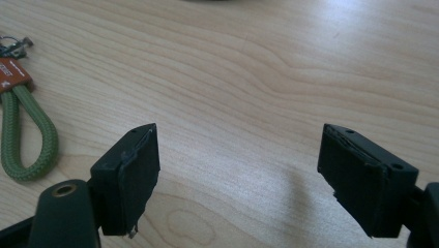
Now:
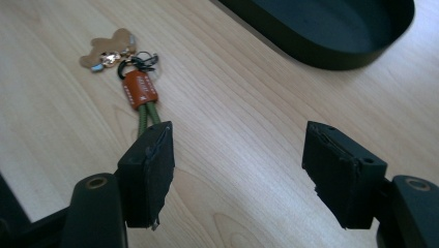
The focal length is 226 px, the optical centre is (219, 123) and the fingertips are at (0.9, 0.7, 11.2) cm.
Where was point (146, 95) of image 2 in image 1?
[10, 80]
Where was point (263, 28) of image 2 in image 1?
out of view
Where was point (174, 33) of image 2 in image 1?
[50, 14]
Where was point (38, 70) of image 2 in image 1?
out of view
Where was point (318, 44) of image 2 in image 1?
out of view
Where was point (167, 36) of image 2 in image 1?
[41, 19]
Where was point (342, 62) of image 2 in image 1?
out of view
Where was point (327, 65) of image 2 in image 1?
out of view
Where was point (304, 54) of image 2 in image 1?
out of view
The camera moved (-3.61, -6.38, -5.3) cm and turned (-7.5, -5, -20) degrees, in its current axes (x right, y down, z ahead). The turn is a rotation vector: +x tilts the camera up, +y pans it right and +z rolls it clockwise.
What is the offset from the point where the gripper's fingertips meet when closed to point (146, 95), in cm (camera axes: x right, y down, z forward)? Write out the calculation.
In image 1: (10, 80)
Lens distortion: small
With the camera's turn undone = (10, 80) rotated by (7.5, 5, 20) degrees = (65, -12)
Parallax in y = -12 - 95 = -107 px
Pixels from centre = -12 - 123 = -135 px
Depth = (focal length × move down - pixels from centre × move ahead) / parallax = (226 × (-6.38) - (-135) × (-5.3)) / (-107) = (-1441.88 - 715.5) / (-107) = -2157.38 / (-107) = 20.2 cm
Right of the camera = (x - centre x) × depth / focal length = (146 - 219) × 20.2 / 226 = -6.5 cm
Down from the camera = (y - centre y) × depth / focal length = (95 - 123) × 20.2 / 226 = -2.5 cm
Offset = (right, down, depth) - fingertips = (-6.5, -2.5, 20.2) - (0.9, 0.7, 11.2) = (-7.4, -3.2, 9.0) cm
Between the fingers? no
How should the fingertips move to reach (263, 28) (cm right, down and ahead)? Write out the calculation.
In image 1: out of view, so can't triangulate
Depth by eye ≈ 23.8 cm
Right of the camera = (x - centre x) × depth / focal length = (263 - 219) × 23.8 / 226 = 4.6 cm
Down from the camera = (y - centre y) × depth / focal length = (28 - 123) × 23.8 / 226 = -10.0 cm
Offset = (right, down, depth) - fingertips = (4.6, -10.0, 23.8) - (0.9, 0.7, 11.2) = (3.7, -10.7, 12.6) cm
Between the fingers? no
